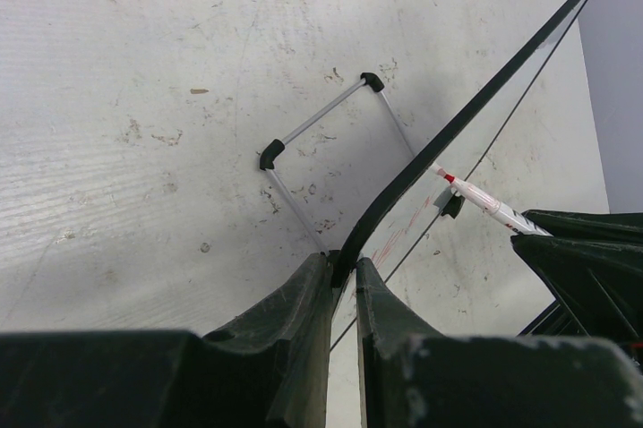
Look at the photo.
- How much does the wrist need to advance for the fingertips to be even with the slim white-barrelled marker at x=492, y=206 (centimetres)? Roughly is fine.
= 6
- teleop check: sideways distance from claw to the slim white-barrelled marker at x=492, y=206 (centimetres)? Roughly is fine. Use signs: + is right.
= +8
